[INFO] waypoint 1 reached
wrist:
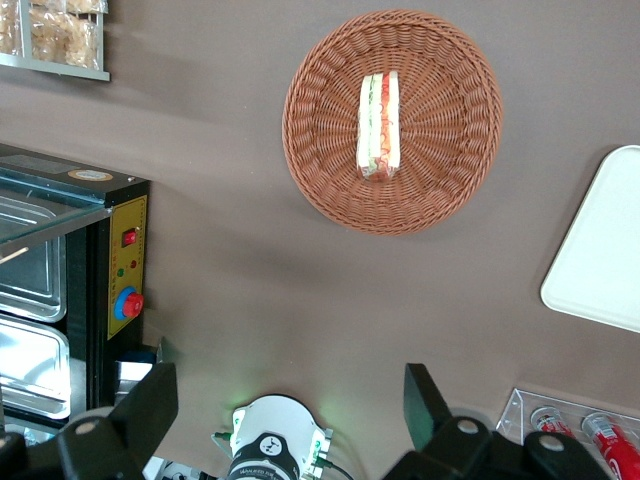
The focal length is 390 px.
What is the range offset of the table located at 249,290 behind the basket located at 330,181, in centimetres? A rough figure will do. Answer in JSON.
{"estimate_cm": 10}
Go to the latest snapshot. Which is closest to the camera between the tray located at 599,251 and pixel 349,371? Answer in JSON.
{"estimate": "tray located at 599,251"}
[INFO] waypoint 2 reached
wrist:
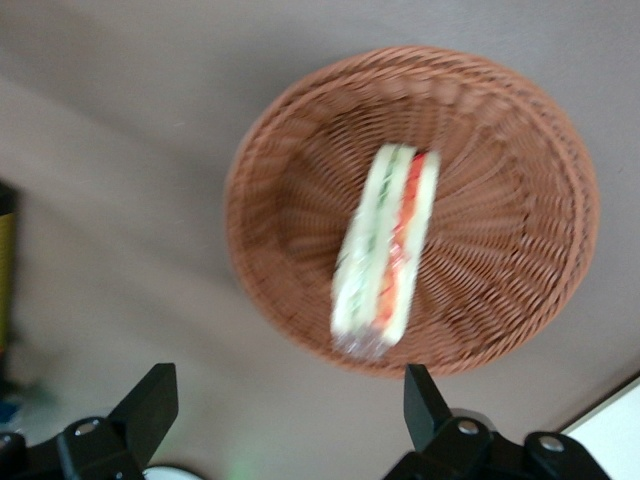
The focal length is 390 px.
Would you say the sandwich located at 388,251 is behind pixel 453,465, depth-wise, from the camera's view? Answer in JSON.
{"estimate": true}
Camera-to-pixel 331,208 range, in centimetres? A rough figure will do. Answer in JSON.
{"estimate_cm": 36}
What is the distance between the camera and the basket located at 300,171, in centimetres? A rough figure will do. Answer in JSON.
{"estimate_cm": 34}
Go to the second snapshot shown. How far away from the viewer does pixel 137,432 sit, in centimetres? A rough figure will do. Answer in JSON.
{"estimate_cm": 12}
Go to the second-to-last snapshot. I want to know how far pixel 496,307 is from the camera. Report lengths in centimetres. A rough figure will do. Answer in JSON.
{"estimate_cm": 64}
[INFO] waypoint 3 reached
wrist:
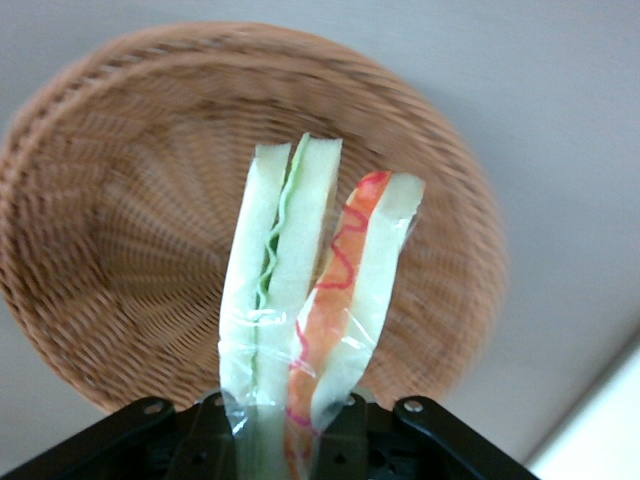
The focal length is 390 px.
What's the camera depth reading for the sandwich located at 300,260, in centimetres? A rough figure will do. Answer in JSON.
{"estimate_cm": 10}
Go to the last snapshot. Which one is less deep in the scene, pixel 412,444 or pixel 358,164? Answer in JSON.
{"estimate": "pixel 412,444"}
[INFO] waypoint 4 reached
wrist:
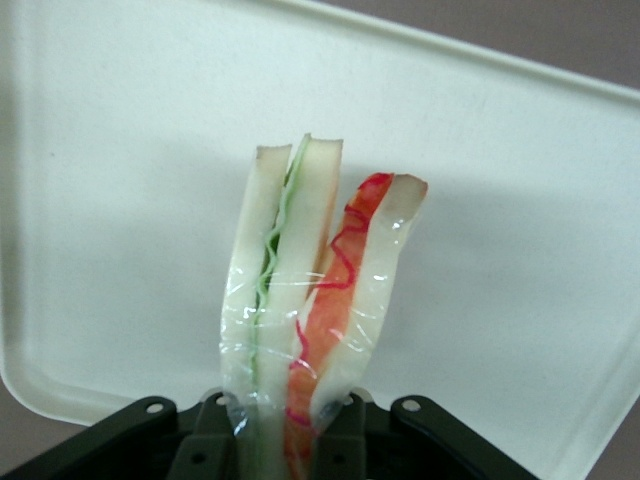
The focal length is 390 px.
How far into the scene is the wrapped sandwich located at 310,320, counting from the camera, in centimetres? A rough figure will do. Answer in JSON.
{"estimate_cm": 11}
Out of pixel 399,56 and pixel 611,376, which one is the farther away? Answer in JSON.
{"estimate": "pixel 611,376"}
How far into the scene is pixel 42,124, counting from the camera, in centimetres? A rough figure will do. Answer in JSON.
{"estimate_cm": 20}
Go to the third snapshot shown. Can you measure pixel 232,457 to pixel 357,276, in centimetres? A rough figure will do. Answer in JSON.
{"estimate_cm": 5}
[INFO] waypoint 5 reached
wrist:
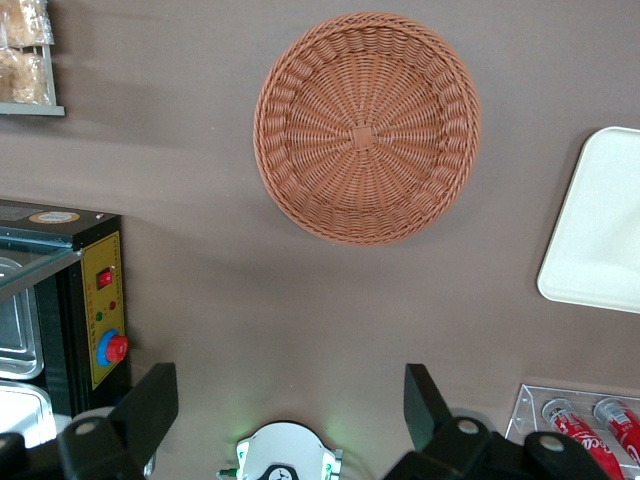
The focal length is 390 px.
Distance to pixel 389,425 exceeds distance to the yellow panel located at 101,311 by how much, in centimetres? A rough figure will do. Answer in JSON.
{"estimate_cm": 13}
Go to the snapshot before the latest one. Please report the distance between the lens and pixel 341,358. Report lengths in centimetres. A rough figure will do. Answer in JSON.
{"estimate_cm": 11}
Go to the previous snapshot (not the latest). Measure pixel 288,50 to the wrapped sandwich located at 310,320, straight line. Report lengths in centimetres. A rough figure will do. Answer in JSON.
{"estimate_cm": 14}
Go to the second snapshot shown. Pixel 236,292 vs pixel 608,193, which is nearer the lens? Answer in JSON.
{"estimate": "pixel 608,193"}
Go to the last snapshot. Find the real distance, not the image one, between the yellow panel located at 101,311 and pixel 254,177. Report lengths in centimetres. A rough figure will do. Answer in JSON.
{"estimate_cm": 31}
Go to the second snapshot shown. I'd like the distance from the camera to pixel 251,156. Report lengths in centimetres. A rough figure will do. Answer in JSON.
{"estimate_cm": 30}
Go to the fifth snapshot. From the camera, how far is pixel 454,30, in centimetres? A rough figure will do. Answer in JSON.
{"estimate_cm": 50}
